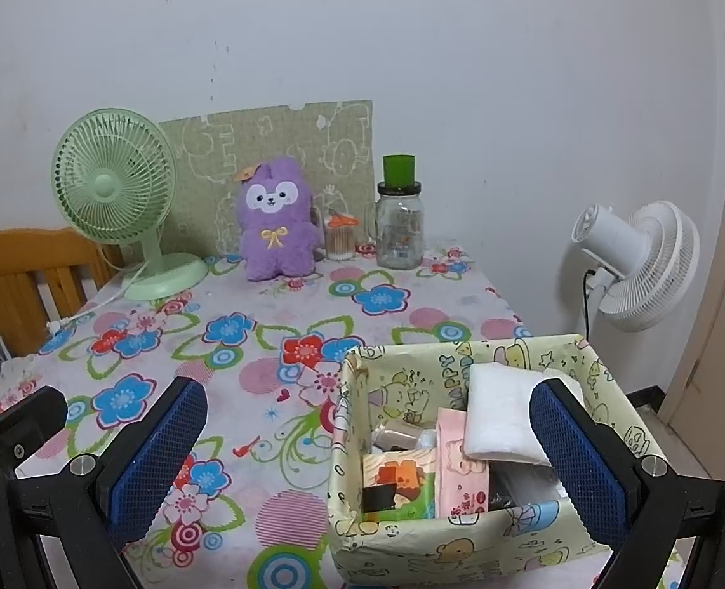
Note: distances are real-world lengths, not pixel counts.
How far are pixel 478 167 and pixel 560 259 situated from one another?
30.9 cm

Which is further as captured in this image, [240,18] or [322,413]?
[240,18]

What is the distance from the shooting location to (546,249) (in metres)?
0.818

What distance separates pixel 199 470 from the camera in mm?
299

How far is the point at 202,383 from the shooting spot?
0.408 metres

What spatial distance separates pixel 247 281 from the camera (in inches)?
25.42

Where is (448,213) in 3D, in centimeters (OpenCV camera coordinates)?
(17.3, -16.2, 76.4)

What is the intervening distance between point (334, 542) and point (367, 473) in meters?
0.069

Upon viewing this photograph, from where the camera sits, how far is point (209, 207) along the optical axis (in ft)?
2.367

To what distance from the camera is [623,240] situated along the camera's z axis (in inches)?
24.67

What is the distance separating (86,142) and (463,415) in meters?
0.587

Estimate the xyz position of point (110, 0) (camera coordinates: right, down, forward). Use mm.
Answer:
(-513, -575, 491)

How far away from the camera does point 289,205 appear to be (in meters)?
0.635

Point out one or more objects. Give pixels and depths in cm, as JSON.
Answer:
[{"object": "pink pack", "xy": [459, 470], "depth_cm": 22.4}, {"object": "white fan", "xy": [637, 267], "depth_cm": 63.2}, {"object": "yellow cloth box", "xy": [472, 534], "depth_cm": 15.7}, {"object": "folded white cloth", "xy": [504, 416], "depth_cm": 22.6}]

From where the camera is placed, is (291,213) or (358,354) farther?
(291,213)

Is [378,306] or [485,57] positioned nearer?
[378,306]

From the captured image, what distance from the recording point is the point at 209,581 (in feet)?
0.676

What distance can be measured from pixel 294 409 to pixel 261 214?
366 millimetres
